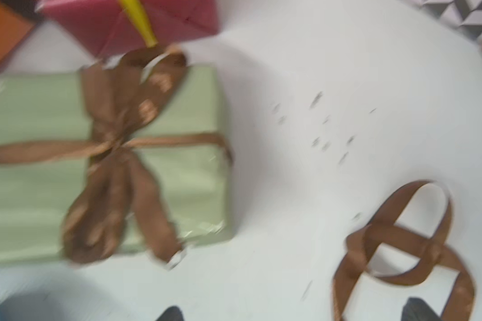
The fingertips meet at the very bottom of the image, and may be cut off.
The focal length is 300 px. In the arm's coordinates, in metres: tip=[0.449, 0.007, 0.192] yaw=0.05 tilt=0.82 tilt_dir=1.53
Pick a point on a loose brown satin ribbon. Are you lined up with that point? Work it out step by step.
Loose brown satin ribbon: pixel (431, 246)
Spot straight below the gripper: (249, 281)
Error right in the picture ~ 0.178 m
Error up in the picture ~ 0.031 m
Picture right, in the arm's axes = (cos(yaw), sin(yaw)) = (cos(0.05), sin(0.05)) = (0.999, 0.050)
Picture up, in the arm's axes = (-sin(yaw), cos(yaw)) = (-0.050, 0.999)
Move = error right * picture right + error up * picture up = 0.178 * (0.999, 0.050) + 0.031 * (-0.050, 0.999) = (0.176, 0.040) m
New position = tip + move = (0.449, 0.007) + (0.176, 0.040) = (0.625, 0.047) m
Length of the move = sqrt(0.176**2 + 0.040**2) = 0.180 m
Lined up (within 0.02 m)? 0.180 >= 0.02, so no
